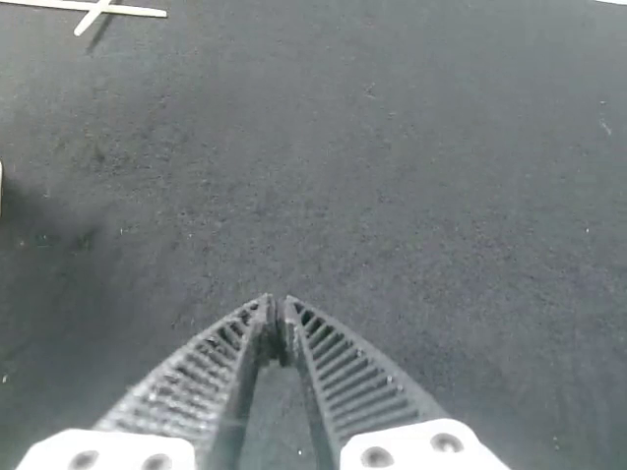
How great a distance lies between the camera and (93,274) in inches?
8.21

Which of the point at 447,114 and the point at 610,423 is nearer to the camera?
the point at 610,423

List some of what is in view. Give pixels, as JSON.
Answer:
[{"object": "crossed chopsticks", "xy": [97, 12]}]

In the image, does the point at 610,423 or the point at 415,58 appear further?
the point at 415,58

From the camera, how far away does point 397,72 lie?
0.29 metres

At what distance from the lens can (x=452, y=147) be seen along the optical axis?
256 millimetres

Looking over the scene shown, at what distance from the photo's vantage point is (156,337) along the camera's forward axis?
192mm

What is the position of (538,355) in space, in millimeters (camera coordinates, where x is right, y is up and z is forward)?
(97, -52, 196)

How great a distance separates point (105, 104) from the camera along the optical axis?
0.27 meters

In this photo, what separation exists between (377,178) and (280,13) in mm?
168

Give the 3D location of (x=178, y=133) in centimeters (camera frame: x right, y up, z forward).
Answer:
(-7.8, 5.9, 25.6)

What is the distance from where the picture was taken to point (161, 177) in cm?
24.0

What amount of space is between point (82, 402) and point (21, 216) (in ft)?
0.35

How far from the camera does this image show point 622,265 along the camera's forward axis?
0.22 m

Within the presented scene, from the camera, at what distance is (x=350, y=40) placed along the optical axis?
1.016 feet

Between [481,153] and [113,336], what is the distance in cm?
21.1

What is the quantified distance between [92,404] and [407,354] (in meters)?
0.13
